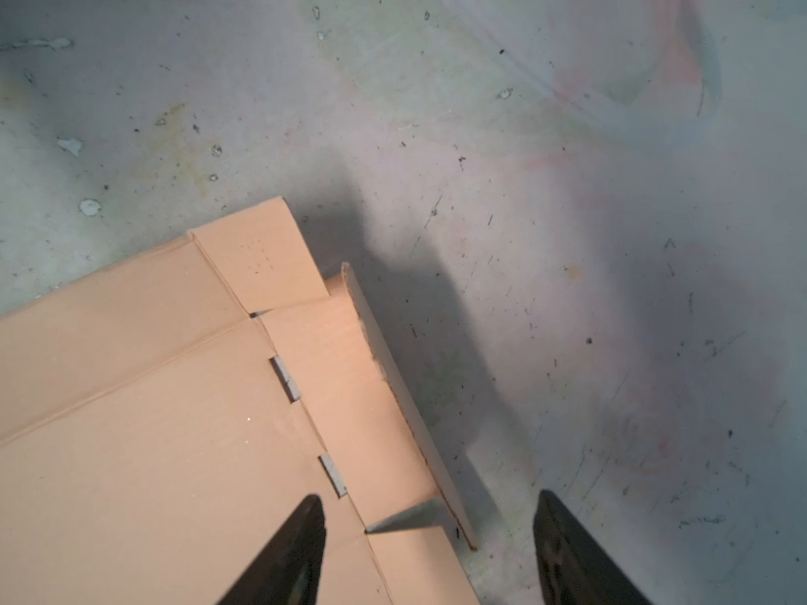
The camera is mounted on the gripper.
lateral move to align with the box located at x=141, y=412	4.6 inches to the left
